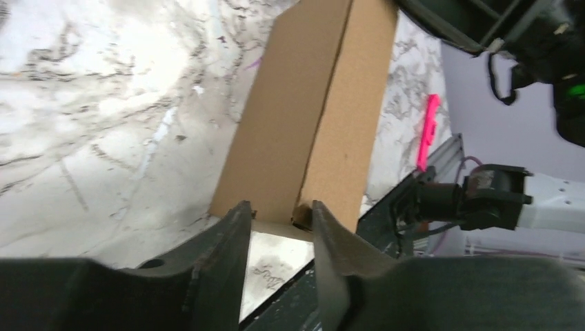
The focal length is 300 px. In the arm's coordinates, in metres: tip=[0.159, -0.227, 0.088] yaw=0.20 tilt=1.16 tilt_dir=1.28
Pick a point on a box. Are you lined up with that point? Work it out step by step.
Box: at (297, 162)
Going straight down, the gripper lands at: (195, 202)
Gap right in the picture ≈ 0.015 m
Gap up in the picture ≈ 0.023 m
Picture right, in the arm's axes = (cos(yaw), sin(yaw)) = (cos(0.20), sin(0.20)) = (0.980, 0.199)
Picture up, in the arm's axes = (-sin(yaw), cos(yaw)) = (-0.199, 0.980)
Move = gap right × picture right + gap up × picture up = 0.015 × (0.980, 0.199) + 0.023 × (-0.199, 0.980) = (0.010, 0.026) m
Target = tip + move = (0.159, -0.227) + (0.010, 0.026) = (0.169, -0.201) m
Length of the move = √(0.010² + 0.026²) = 0.028 m
Lined up (within 0.02 m)? 0.028 ≥ 0.02, so no
